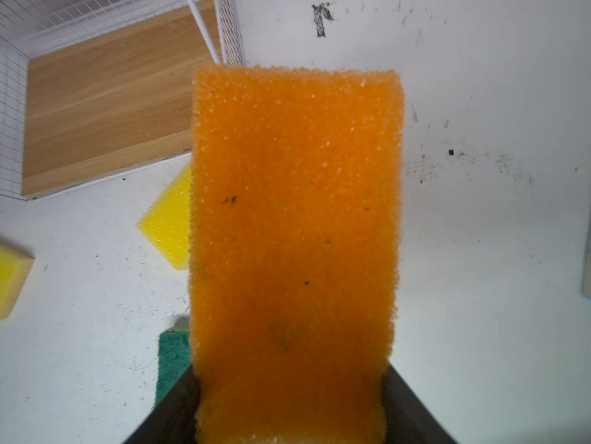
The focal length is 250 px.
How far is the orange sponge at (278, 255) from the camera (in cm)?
7.8
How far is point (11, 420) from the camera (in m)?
0.269
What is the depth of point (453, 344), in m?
0.224
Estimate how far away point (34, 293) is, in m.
0.292
